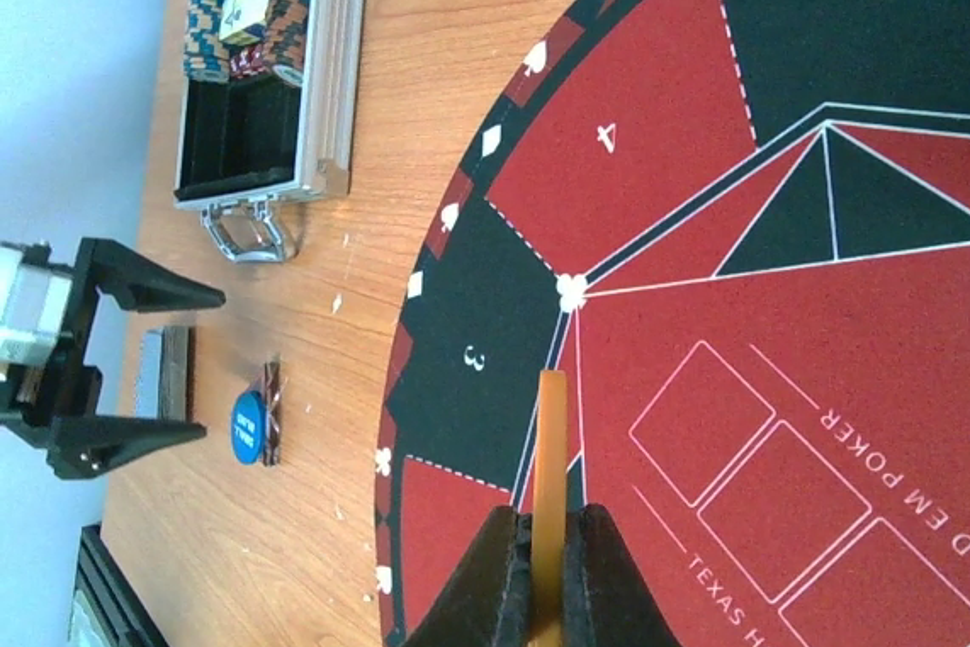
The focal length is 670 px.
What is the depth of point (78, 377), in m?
0.409
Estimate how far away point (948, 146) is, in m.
0.176
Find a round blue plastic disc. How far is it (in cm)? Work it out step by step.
Pixel: (247, 420)
Edges: (248, 391), (248, 462)
Apparent size = 462 - 391 = 71 px
True size ~ 4.7 cm
Depth = focal length * true size / apparent size = 670 * 4.7 / 71 = 44.4 cm
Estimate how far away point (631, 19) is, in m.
0.254
